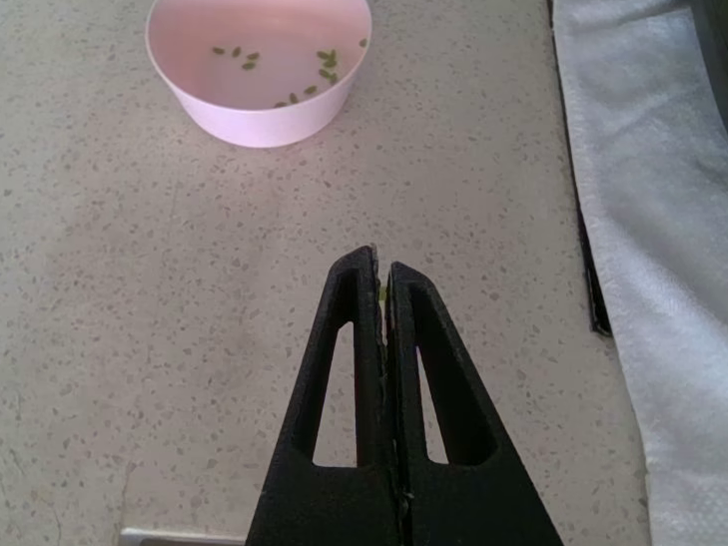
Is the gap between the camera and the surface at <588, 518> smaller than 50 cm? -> Yes
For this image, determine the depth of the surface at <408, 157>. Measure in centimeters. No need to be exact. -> The camera is 37 cm from the surface at <408, 157>.
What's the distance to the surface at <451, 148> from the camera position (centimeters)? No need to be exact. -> Estimated at 38 cm.
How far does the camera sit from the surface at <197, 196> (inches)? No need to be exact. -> It's about 14 in away.
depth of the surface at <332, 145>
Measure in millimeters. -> Roughly 372 mm from the viewpoint.
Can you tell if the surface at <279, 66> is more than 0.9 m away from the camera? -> No
